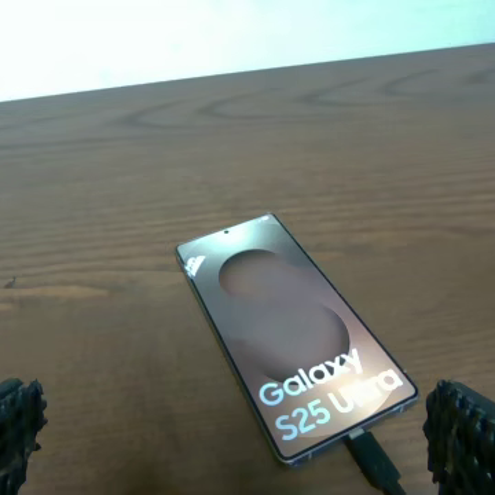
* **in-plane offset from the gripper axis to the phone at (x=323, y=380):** Right: 4.6 cm, down: 8.9 cm.
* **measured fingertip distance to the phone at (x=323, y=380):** 14.5 cm.
